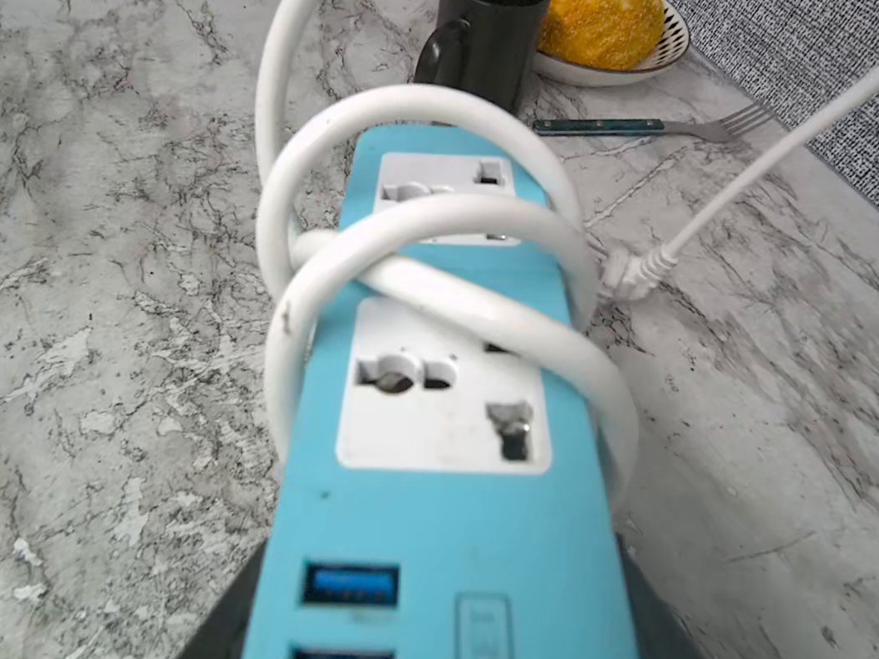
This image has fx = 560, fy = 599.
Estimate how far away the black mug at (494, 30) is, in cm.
42.3
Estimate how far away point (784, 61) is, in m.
0.562
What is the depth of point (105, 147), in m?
0.390
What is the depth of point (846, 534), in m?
0.288
